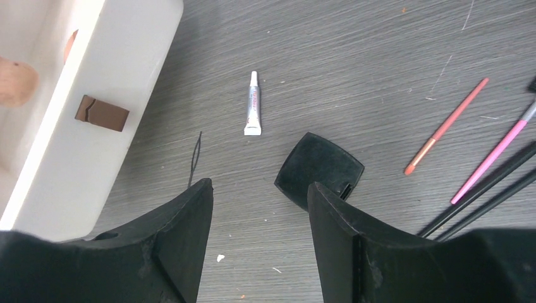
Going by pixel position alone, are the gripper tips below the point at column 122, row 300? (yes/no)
No.
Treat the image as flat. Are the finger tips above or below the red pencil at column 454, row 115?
The finger tips appear below the red pencil at column 454, row 115 in the image.
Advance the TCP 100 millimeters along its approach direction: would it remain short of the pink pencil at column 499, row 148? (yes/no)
no
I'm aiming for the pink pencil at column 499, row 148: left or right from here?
The answer is right.
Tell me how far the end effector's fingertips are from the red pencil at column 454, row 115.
It measures 19.5 centimeters.
